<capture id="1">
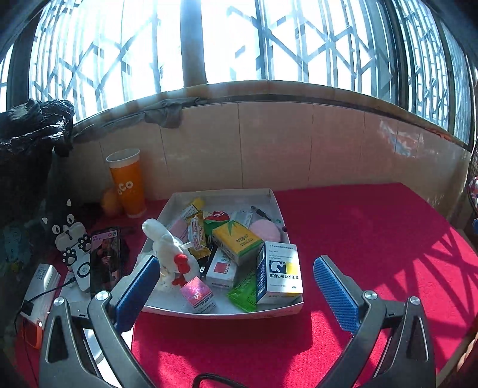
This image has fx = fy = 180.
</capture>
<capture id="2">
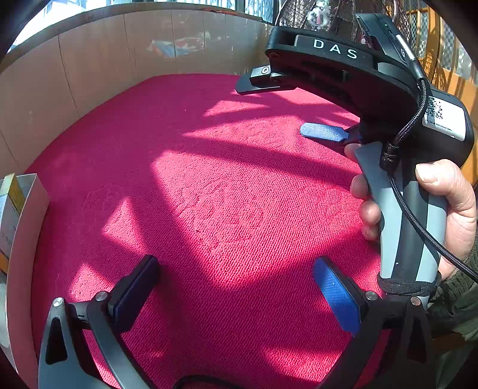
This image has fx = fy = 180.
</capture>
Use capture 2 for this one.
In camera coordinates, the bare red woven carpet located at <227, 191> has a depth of 15.4 centimeters.
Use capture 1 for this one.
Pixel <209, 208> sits 45.3 centimeters from the camera.
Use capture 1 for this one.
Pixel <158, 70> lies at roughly 45.7 centimeters from the camera.
